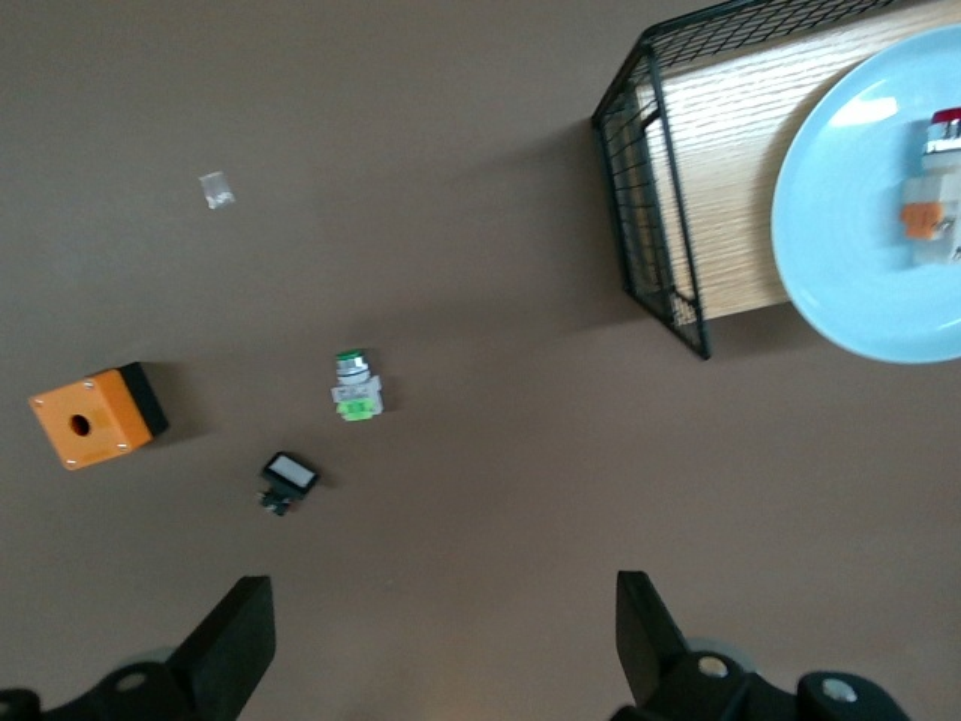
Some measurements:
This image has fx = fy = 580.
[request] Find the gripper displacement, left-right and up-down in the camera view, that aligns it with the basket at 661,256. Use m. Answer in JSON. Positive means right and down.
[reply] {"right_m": 0.119, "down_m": -0.113}
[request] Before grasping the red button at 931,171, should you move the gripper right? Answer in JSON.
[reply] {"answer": true}
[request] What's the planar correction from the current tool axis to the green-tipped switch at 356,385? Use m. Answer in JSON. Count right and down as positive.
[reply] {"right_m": -0.111, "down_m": -0.011}
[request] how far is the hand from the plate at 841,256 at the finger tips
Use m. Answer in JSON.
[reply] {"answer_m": 0.326}
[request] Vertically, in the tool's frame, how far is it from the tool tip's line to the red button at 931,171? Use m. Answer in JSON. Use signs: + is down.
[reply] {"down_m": -0.158}
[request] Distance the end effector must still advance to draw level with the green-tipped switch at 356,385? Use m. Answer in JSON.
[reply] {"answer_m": 0.386}
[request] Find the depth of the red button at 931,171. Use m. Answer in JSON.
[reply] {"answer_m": 0.327}
